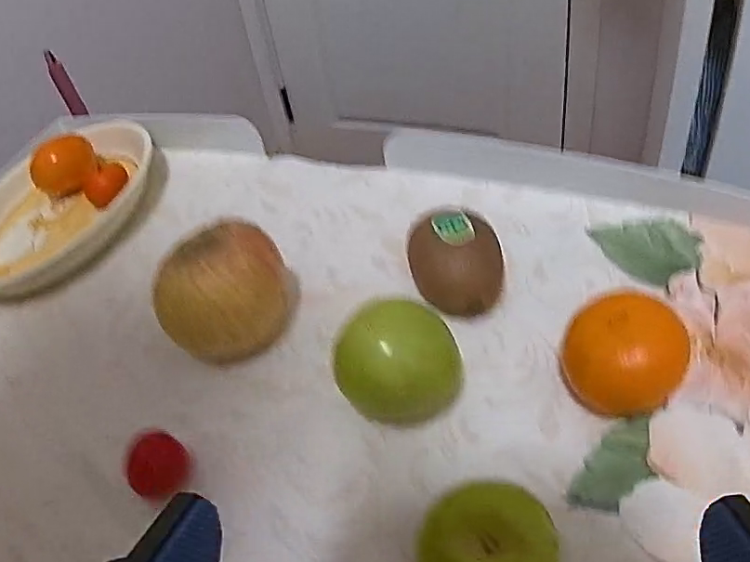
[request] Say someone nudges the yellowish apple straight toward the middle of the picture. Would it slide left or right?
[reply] right
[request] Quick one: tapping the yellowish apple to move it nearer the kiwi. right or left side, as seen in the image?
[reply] left
